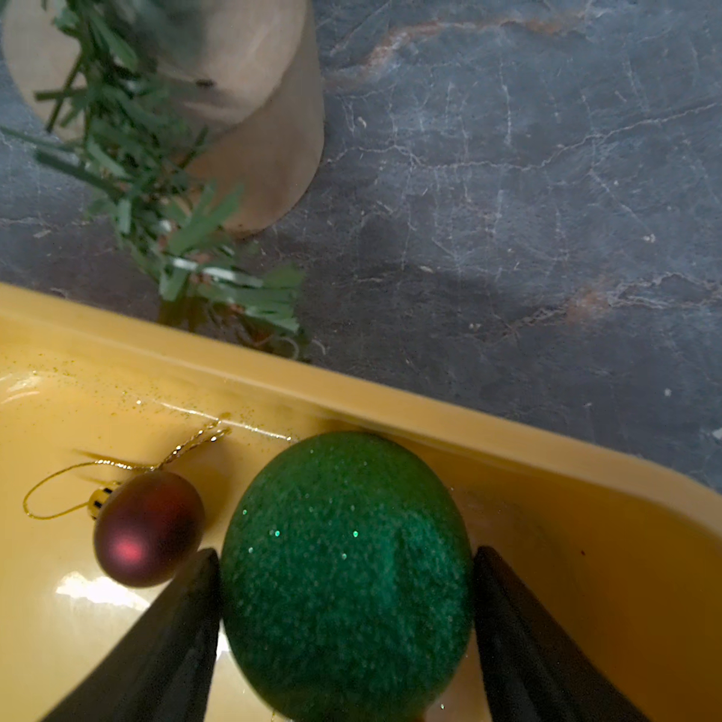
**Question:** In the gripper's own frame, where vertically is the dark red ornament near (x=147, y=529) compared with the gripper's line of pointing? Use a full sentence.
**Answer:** Viewed through the wrist-mounted camera, the dark red ornament near (x=147, y=529) is displaced vertically from the gripper's boresight by 0.003 m up.

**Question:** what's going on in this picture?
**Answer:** two dark gripper fingers are on either side of a glittery green ball in a yellow tray, next to a small dark red ornament, with a wooden piece and some green garland on the grey stone-look surface behind.

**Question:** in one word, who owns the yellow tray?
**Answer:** unknown

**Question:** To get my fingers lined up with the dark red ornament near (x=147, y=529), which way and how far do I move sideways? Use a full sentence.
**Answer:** The lateral offset of the dark red ornament near (x=147, y=529) from the gripper fingertips is 0.053 m left.

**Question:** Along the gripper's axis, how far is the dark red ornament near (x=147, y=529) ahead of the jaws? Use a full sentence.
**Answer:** The dark red ornament near (x=147, y=529) lies ahead of the gripper tips, along the gripper axis, by 0.011 m.

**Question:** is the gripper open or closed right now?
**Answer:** partly open, around something

